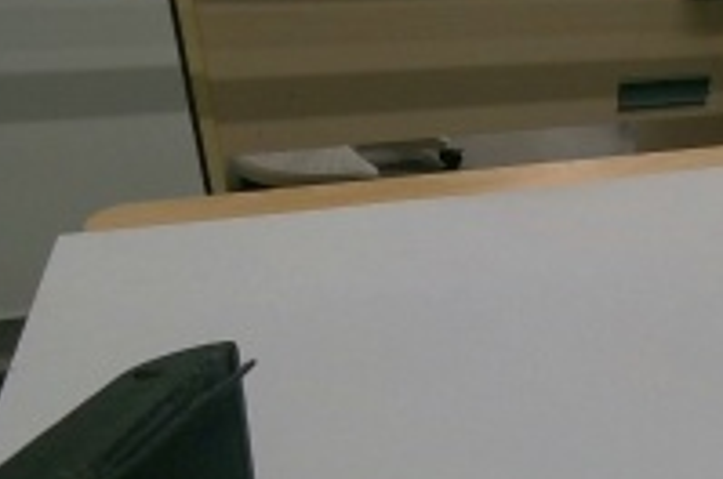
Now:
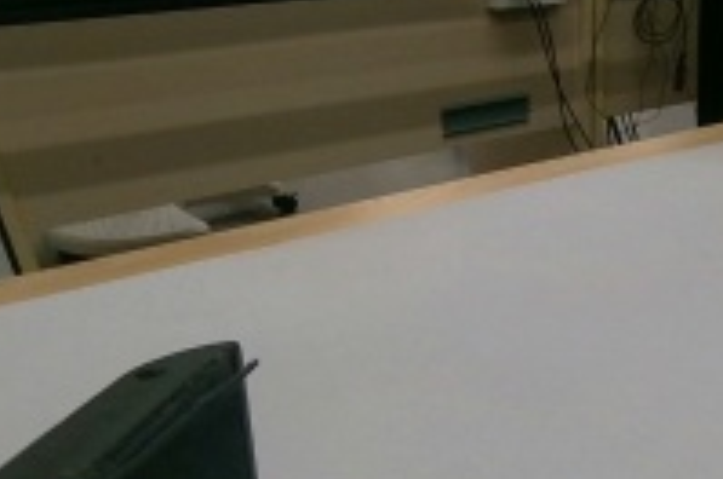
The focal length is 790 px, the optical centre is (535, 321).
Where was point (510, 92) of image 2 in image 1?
[691, 72]
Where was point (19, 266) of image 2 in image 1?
[211, 187]
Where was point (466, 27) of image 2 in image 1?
[659, 0]
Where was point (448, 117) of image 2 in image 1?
[625, 91]
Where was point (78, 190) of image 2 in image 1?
[269, 122]
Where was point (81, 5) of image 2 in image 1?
out of view
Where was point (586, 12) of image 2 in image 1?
out of view
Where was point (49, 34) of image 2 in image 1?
out of view
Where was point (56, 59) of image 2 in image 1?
out of view
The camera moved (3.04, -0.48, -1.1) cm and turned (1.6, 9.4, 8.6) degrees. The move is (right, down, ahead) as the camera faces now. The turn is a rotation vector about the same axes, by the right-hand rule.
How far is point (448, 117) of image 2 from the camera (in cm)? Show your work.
In image 1: (625, 91)
Lens distortion: small
Without the rotation = (625, 91) rotated by (-1.6, -9.4, -8.6) degrees = (462, 114)
Parallax in x = 462 - 448 = 14 px
Pixels from centre = 462 - 535 = -73 px
Depth = (focal length × move right - pixels from centre × move ahead) / parallax = (790 × 3.04 - (-73) × (-1.1)) / 14 = (2401.6 - 80.3) / 14 = 2321.3 / 14 = 165.8 cm
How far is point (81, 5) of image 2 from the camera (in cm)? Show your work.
In image 1: out of view, so can't triangulate
Depth ≈ 95.4 cm
